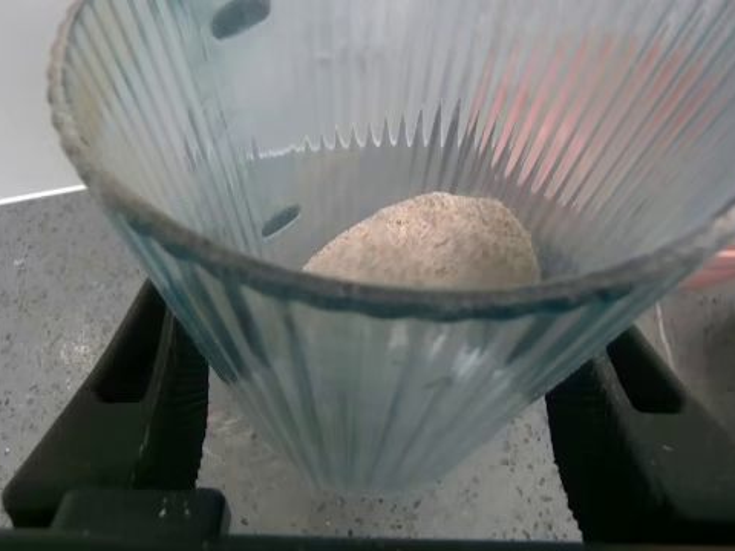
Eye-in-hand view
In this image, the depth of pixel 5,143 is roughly 30.6 cm.
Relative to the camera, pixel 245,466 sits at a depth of 23.4 cm.
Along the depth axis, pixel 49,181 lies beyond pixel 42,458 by 27.1 cm.
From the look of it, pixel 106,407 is 7.3 cm from the camera.
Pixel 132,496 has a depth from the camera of 5.9 cm.
